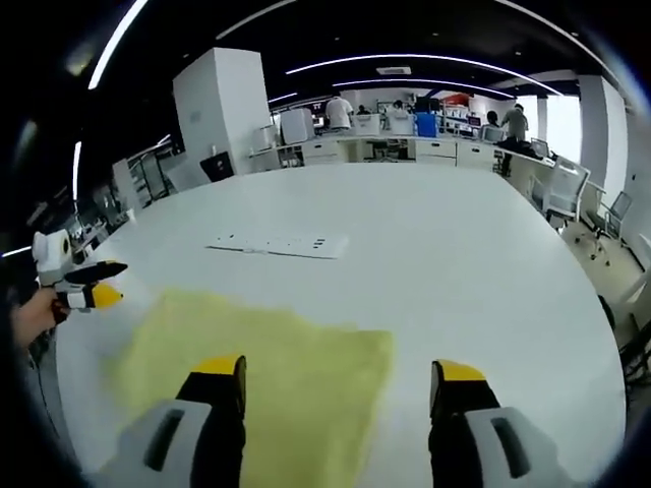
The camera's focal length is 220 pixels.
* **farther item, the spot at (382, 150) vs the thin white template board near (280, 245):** spot at (382, 150)
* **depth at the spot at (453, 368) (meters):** 0.086
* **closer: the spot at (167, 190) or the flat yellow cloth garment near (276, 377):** flat yellow cloth garment near (276, 377)
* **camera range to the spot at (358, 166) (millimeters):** 751
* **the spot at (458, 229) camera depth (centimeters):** 32.7
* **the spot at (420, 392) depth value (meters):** 0.142
